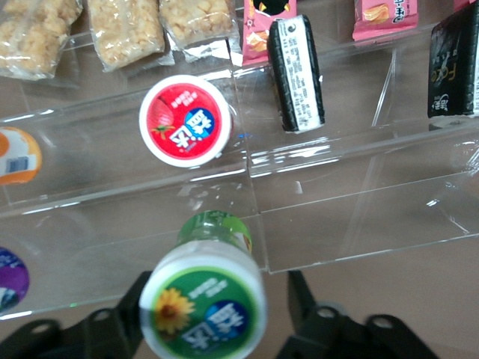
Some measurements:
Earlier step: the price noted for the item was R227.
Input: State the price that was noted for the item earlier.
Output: The noted price was R227.
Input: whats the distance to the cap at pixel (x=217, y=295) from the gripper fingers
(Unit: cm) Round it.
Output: 3
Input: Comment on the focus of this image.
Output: The image is somewhat soft and blurry, so small print is hard to read.
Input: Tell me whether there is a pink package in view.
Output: Yes, there is.
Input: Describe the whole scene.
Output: A dark gripper at the bottom of the view is at a container with a green and white lid showing a yellow flower. Beyond it are clear plastic trays holding round containers with colorful lids, black packages and pink packages. Bags of light-colored, crumbly-looking food sit at the top left.
